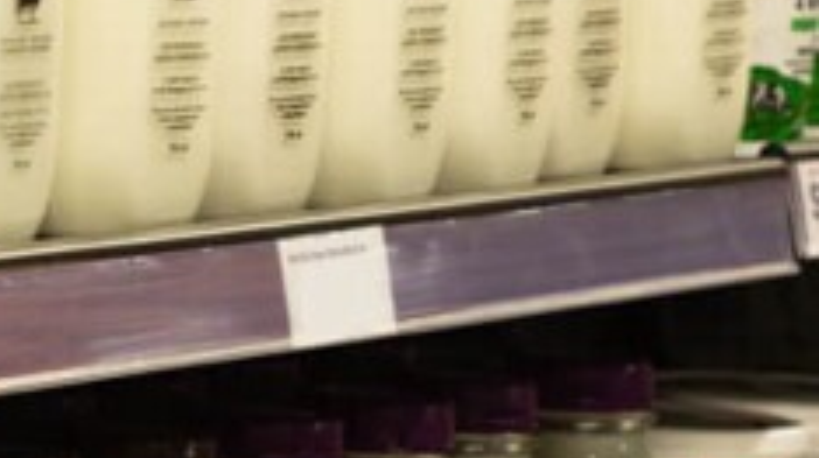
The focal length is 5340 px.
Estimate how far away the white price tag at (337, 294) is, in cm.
168.0
